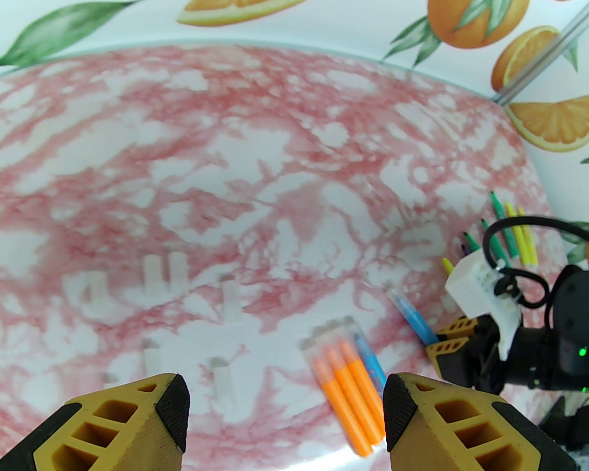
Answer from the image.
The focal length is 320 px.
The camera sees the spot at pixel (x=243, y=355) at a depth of 25 cm.
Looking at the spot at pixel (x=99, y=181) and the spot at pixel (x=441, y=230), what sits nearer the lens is the spot at pixel (x=99, y=181).
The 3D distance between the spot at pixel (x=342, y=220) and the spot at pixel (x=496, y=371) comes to 22 cm.
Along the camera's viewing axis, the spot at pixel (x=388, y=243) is 34 cm out.
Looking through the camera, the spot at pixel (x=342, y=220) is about 33 cm away.
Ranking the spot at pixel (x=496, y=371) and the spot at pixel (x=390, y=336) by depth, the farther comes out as the spot at pixel (x=390, y=336).
